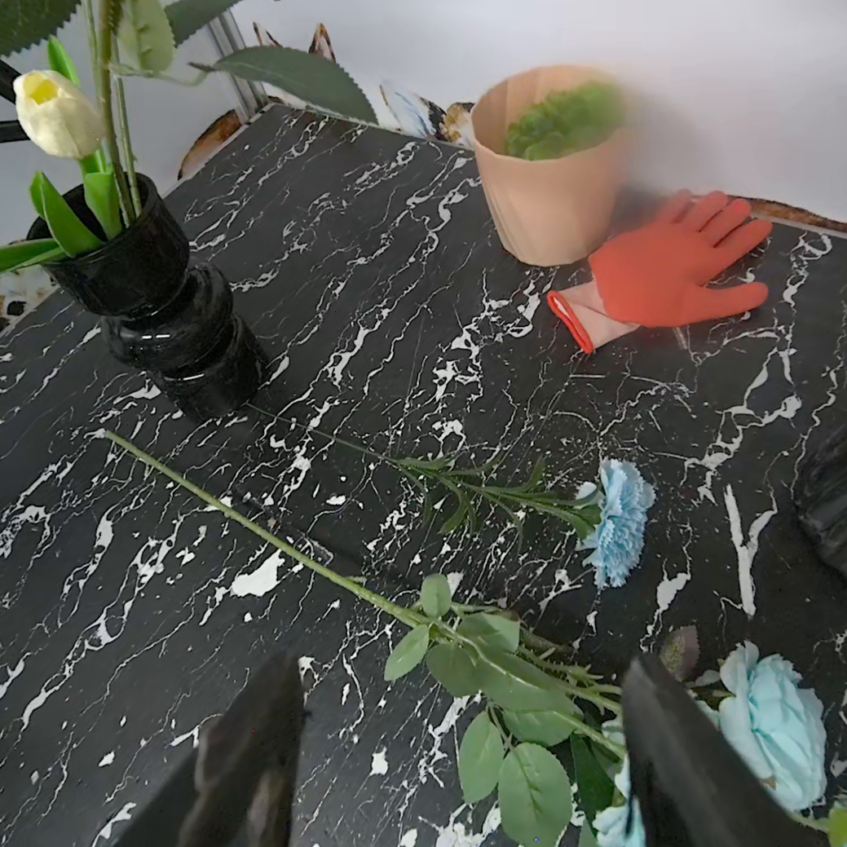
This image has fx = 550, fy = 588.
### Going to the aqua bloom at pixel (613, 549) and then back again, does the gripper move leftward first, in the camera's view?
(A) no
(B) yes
A

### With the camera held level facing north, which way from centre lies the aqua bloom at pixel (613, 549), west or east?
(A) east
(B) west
A

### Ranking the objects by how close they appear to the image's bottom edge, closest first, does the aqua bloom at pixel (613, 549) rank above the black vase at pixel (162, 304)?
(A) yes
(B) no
A

